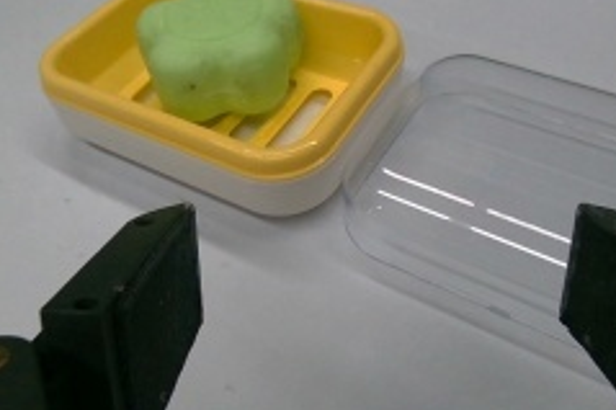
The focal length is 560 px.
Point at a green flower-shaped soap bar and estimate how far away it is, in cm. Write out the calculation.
Position in the image: (220, 34)
Endpoints: (146, 57), (299, 37)
Span in pixels = √((299 - 146)² + (57 - 37)²) = 154 px
Actual span ≈ 5.9 cm
Depth = focal length · actual span / span in pixels = 560 · 5.9 / 154 = 21.5 cm
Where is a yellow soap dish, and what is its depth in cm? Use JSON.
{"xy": [264, 161], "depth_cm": 18.1}
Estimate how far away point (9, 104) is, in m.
0.262
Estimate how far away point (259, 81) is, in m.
0.207
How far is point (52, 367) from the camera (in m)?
0.067
